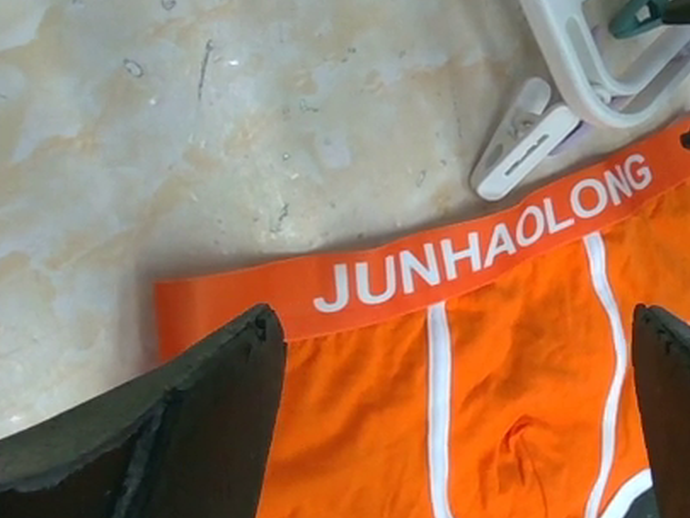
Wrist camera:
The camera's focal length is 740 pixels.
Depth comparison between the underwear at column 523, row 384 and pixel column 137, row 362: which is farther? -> The underwear at column 523, row 384.
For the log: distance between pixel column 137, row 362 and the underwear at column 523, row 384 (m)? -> 0.158 metres.
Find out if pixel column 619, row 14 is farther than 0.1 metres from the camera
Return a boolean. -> True
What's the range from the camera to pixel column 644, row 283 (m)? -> 0.357 metres.
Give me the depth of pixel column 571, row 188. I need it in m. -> 0.330 metres.
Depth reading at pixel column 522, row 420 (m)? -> 0.341 metres.
